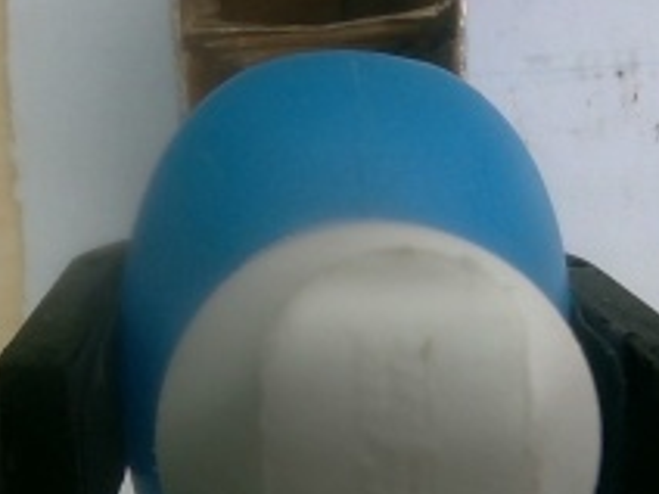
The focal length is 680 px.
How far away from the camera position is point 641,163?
432mm

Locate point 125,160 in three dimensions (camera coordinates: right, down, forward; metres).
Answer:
(-0.128, -0.055, 0.412)

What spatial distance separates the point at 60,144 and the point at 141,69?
0.228 feet

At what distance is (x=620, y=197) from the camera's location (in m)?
0.434

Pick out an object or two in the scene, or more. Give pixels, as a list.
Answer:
- blue bottle (343, 163)

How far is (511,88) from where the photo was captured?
0.422 metres

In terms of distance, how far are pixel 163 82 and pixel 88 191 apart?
0.083 meters

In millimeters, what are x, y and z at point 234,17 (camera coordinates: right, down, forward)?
(-57, -137, 397)

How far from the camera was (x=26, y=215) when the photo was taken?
41.3 cm

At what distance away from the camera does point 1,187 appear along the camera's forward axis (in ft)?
1.377

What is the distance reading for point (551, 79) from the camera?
1.388 ft

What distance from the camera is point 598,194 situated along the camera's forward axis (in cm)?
43.3

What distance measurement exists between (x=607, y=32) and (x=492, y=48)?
0.069 meters

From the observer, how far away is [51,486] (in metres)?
0.071

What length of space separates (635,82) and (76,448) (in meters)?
0.432

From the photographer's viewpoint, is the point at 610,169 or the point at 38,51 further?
the point at 610,169
